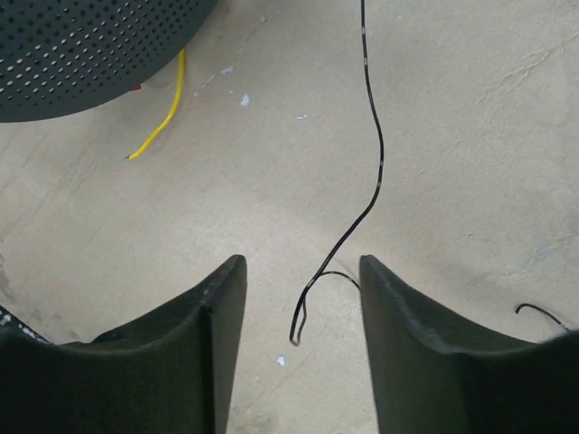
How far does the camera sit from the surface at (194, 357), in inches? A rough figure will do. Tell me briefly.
In this image, the depth of the surface at (194, 357) is roughly 3 in.
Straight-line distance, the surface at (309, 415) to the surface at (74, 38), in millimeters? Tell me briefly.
The 3D distance between the surface at (309, 415) and the surface at (74, 38) comes to 242 mm.
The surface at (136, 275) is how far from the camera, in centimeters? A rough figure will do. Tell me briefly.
The distance from the camera to the surface at (136, 275) is 28 cm.
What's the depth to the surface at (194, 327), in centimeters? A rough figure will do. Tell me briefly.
In camera coordinates, the surface at (194, 327) has a depth of 8 cm.
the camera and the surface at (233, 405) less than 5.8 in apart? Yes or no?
No.
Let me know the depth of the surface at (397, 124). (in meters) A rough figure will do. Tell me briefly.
The surface at (397, 124) has a depth from the camera of 0.22 m.
